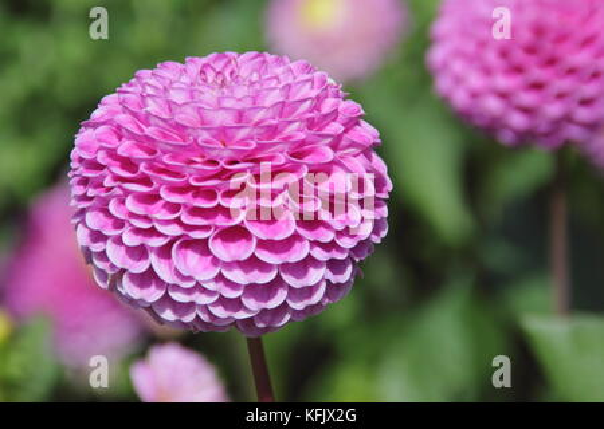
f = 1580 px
**From this vantage point, how far off is the layered petal rosette at (228, 192) (inches)? Just the number.**
13.4

**Estimate the real-world distance between the layered petal rosette at (228, 192) and the magenta petal at (248, 271). Use inches. Just the number.**
0.7

**Please report the distance between the lens and the point at (269, 82). Use inches. Just the number.**
13.7

**Is the camera more than 10 inches away from the point at (579, 342)? (yes/no)**
yes

**From where the camera sits, does the magenta petal at (248, 271) lie nearer than the out-of-focus pink blossom at (176, 377)? (yes/no)**
yes

**Say the depth of the point at (200, 225). Use inches. Just the number.**
13.4

